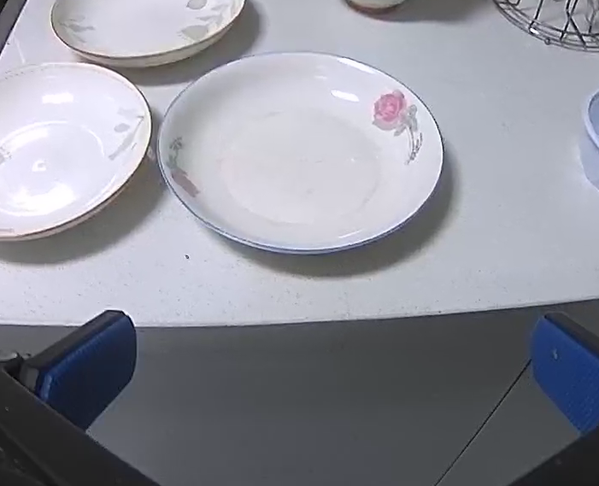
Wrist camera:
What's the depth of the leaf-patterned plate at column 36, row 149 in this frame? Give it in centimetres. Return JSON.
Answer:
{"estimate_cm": 47.7}
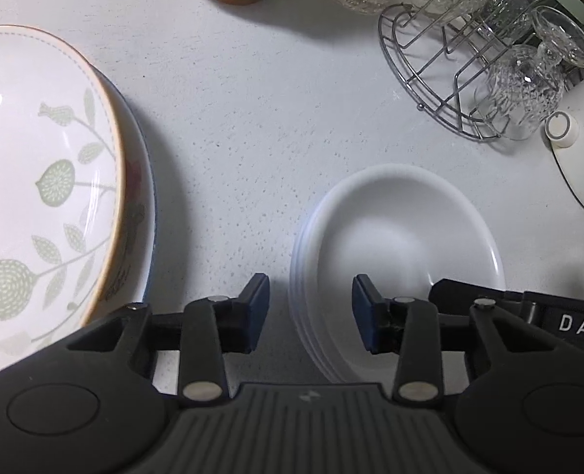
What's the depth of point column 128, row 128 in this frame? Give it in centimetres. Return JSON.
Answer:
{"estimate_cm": 14.2}
